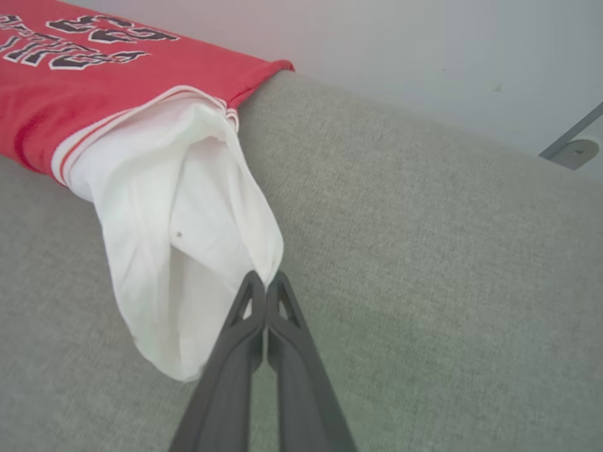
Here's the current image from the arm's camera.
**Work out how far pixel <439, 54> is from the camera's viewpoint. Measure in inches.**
About 14.3in.

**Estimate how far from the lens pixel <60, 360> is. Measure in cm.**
About 14.2cm.

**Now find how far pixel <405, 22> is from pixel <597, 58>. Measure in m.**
About 0.189m.

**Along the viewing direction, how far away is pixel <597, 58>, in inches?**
About 12.9in.

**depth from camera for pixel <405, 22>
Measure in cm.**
About 34.3cm.

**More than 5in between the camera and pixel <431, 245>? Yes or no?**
Yes.

